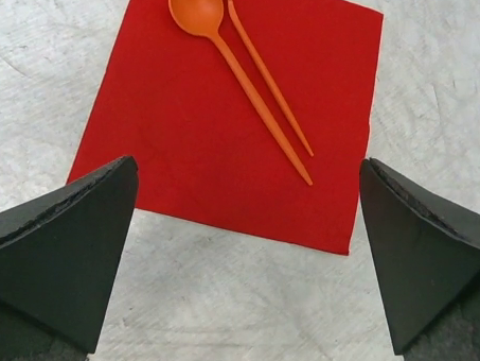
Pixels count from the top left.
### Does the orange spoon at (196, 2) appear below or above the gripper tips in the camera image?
above

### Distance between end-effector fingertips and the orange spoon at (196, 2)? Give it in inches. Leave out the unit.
7.6

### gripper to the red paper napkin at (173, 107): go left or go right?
left

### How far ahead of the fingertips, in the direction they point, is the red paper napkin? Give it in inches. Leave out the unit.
4.3

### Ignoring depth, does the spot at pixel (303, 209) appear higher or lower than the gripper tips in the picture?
lower

